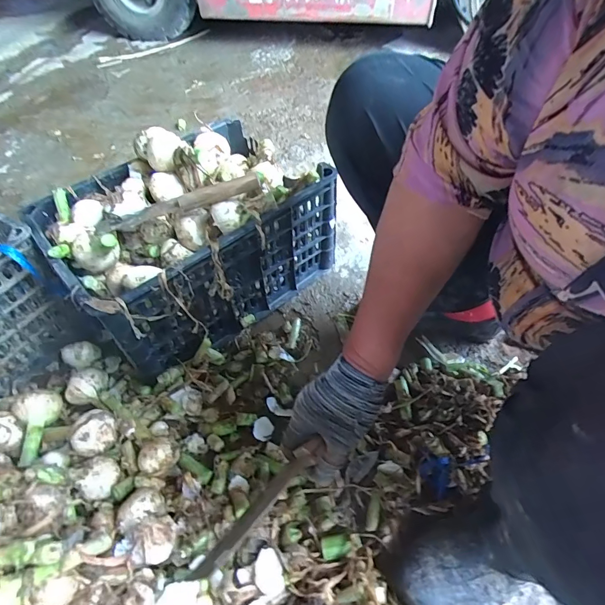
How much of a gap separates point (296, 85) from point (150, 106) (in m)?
0.55

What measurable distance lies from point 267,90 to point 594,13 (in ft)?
4.83

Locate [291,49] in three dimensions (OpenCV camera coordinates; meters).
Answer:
(-0.048, -1.145, 1.723)

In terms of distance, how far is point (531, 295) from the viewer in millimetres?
333

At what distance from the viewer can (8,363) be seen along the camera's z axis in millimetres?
640

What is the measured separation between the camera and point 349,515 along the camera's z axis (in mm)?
515

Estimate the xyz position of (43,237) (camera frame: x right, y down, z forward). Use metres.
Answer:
(-0.384, -0.096, 0.566)

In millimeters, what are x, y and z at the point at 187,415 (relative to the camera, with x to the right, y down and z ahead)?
(-183, 181, 610)

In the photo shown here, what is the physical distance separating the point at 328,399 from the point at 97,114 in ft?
4.79

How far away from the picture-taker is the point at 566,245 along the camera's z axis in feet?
0.67

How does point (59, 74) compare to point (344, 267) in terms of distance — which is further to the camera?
point (59, 74)

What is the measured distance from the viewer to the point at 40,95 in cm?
151.4

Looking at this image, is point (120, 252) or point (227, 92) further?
point (227, 92)

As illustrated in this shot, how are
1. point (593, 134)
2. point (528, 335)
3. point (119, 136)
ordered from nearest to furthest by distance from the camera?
point (593, 134) < point (528, 335) < point (119, 136)

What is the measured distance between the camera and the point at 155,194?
2.000ft

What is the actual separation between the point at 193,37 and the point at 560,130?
2161 mm

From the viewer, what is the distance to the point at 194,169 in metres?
0.60

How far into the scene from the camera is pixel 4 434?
0.55m

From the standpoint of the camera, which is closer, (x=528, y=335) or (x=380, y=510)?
(x=528, y=335)

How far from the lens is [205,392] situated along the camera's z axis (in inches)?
24.72

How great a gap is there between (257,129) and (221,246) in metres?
0.85

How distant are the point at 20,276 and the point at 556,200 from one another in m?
0.69

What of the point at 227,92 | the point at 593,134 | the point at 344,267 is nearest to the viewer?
the point at 593,134
